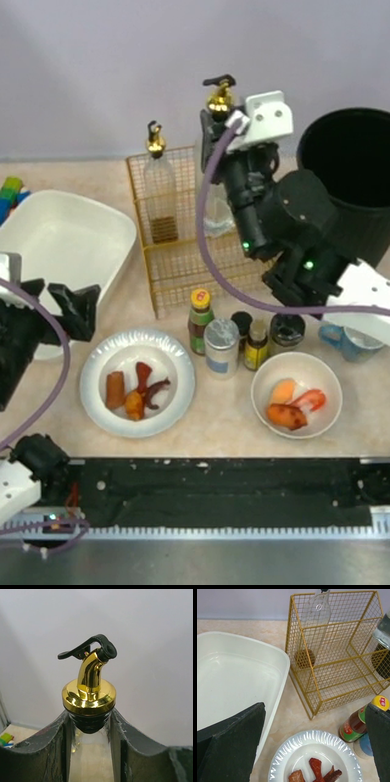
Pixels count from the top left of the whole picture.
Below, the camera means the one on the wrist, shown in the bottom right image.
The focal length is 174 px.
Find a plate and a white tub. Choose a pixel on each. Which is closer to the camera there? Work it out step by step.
Plate: pixel (329, 744), depth ~ 42.4 cm
White tub: pixel (208, 677), depth ~ 49.0 cm
Depths: 42.4 < 49.0
Closer to the camera: plate
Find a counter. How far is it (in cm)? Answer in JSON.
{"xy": [293, 717], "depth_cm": 48.1}
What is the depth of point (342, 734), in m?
0.45
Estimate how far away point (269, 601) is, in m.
0.66
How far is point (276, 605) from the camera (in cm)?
67.3
